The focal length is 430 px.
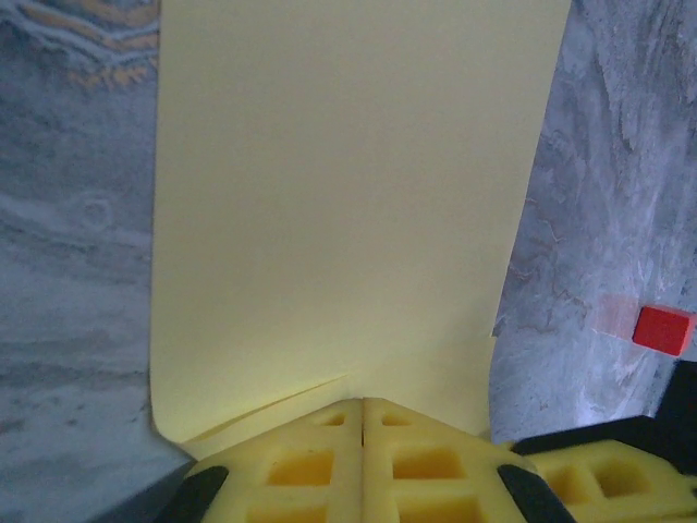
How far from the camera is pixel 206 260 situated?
6.0cm

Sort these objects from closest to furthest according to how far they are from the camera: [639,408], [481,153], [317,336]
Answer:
[317,336] < [481,153] < [639,408]

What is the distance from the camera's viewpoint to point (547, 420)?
0.210 meters

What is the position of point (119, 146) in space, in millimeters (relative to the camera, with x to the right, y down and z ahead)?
(-27, -13, 48)

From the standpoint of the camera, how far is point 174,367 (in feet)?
0.199

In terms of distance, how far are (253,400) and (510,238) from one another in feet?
0.293

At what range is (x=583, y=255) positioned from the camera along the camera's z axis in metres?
0.182

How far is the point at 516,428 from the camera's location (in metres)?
0.179

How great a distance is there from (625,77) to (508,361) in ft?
0.391

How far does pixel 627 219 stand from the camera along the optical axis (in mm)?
222

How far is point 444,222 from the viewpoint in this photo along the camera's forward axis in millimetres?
100

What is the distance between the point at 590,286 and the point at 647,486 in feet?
0.419

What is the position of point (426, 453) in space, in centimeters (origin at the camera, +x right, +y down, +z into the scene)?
(1.2, 3.2, 7.0)

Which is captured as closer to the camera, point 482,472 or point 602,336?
point 482,472

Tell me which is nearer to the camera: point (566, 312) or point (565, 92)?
point (565, 92)

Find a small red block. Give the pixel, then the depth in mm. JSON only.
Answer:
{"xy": [662, 330], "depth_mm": 312}

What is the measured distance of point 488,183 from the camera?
11.0 cm

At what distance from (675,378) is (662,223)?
0.219m
